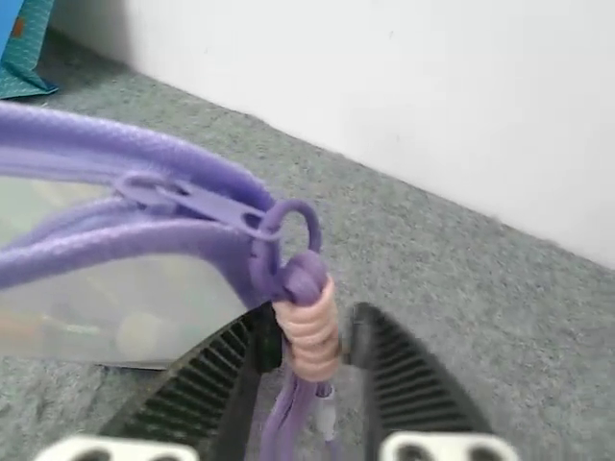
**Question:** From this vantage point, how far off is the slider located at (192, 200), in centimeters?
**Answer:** 10.2 centimeters

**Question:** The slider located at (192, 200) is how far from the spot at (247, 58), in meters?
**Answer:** 0.394 meters

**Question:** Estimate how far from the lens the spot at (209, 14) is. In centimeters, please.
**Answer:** 43.5 centimeters

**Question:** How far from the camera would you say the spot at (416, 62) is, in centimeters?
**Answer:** 37.8 centimeters

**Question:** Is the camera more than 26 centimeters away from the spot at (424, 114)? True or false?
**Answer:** True

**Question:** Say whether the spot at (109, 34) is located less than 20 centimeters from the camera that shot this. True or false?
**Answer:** False

